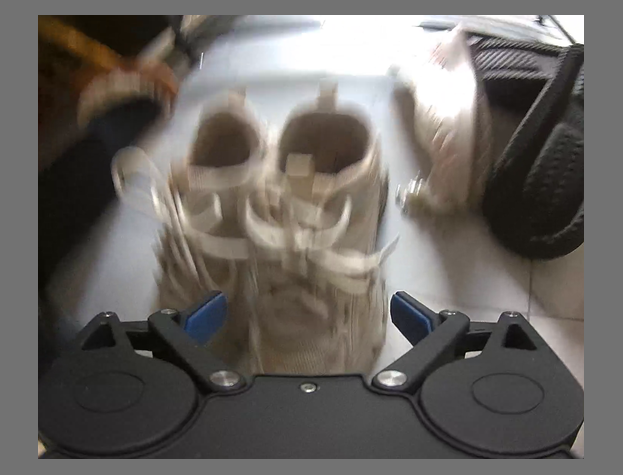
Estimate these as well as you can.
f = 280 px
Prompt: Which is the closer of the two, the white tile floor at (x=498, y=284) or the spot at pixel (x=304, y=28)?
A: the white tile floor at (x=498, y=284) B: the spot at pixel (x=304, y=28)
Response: A

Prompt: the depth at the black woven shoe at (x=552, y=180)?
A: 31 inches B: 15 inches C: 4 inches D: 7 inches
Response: D

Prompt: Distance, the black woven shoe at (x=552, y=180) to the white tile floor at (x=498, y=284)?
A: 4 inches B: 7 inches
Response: A

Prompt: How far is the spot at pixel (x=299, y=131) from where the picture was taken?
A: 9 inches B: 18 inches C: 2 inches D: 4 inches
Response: A

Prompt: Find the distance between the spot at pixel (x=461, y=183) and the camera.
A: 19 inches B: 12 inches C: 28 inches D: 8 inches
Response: D

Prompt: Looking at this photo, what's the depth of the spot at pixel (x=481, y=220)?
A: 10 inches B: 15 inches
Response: A

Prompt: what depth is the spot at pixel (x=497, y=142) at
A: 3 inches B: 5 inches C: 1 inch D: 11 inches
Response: D

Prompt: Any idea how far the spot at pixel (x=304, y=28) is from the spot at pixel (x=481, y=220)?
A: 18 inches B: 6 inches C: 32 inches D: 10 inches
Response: A

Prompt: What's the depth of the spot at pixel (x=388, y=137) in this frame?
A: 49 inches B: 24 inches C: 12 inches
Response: C

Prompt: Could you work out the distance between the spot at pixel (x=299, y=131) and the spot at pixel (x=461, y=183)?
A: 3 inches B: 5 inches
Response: B

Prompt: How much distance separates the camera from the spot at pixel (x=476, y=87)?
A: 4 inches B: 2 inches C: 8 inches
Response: C

